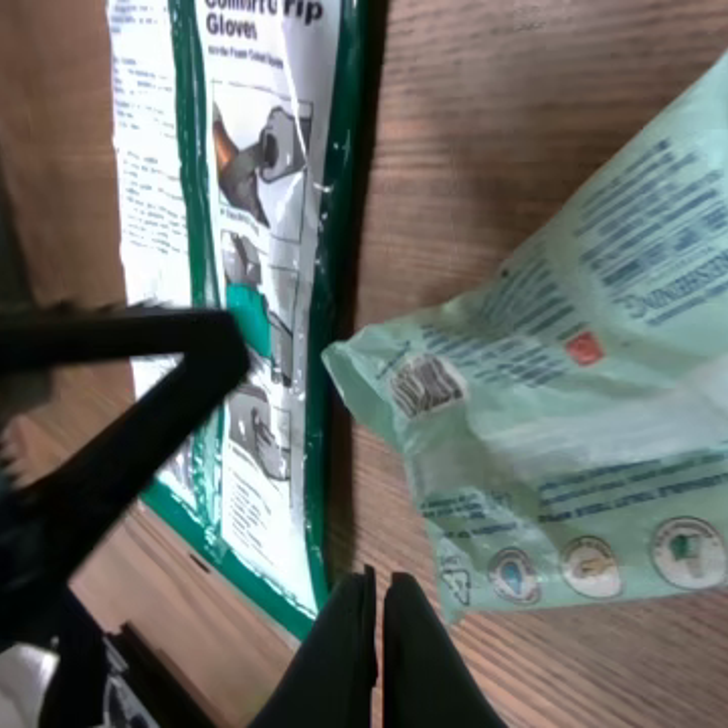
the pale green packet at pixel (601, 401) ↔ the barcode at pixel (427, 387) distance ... 0.044 meters
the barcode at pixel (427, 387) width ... 0.012 meters
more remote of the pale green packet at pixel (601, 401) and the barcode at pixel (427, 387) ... the barcode
